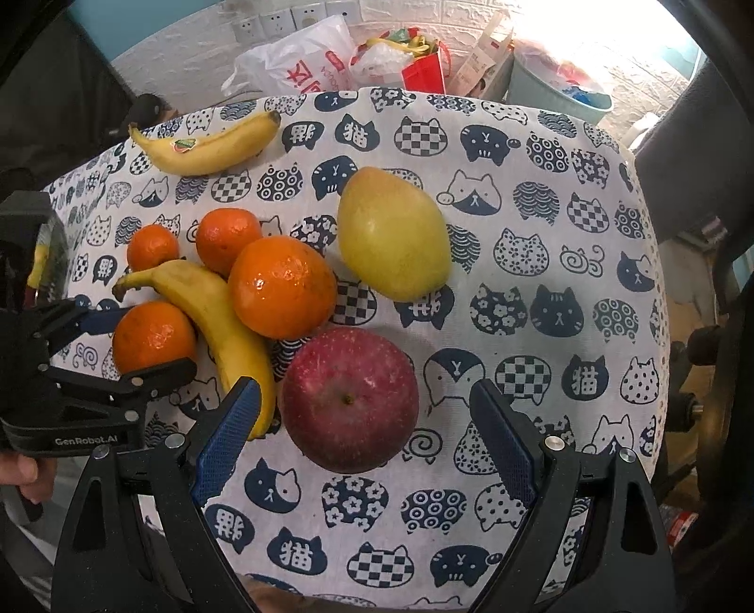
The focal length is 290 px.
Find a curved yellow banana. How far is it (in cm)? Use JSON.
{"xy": [189, 286], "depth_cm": 16.7}
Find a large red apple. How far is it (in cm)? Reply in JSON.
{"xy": [349, 394], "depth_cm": 12.1}
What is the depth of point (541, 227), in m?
0.185
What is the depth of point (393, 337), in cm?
18.5
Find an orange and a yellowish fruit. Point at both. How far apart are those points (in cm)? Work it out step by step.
Orange: at (283, 286), depth ≈ 14.4 cm
Yellowish fruit: at (394, 241), depth ≈ 14.2 cm
Offset in the image plane ≈ 6.0 cm
Depth offset = 14.4 − 14.2 = 0.2 cm
Total distance = √(offset in the image plane² + depth offset²) = √(6.0² + 0.2²) = 6.0 cm
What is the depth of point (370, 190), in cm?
14.7
